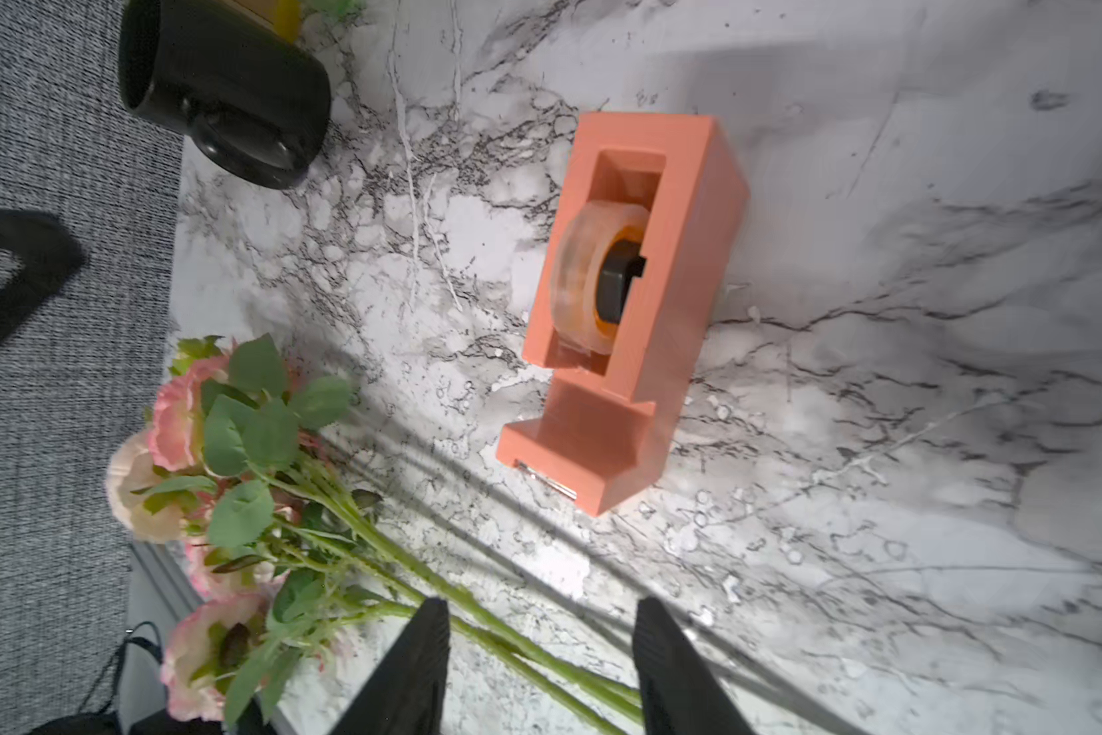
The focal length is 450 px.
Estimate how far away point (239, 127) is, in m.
0.293
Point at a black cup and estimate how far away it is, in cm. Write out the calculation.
Position in the image: (215, 78)
Edges: (185, 134), (252, 22)
Apparent span = √((252 − 185)² + (134 − 22)²) = 131 px
Real span ≈ 8.3 cm
Distance = focal length × real span / apparent span = 450 × 8.3 / 131 = 28.5 cm
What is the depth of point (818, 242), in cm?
15.9
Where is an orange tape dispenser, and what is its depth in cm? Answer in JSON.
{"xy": [619, 247], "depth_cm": 13.8}
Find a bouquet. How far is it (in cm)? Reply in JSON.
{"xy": [250, 417], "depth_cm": 25.6}
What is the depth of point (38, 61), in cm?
42.0
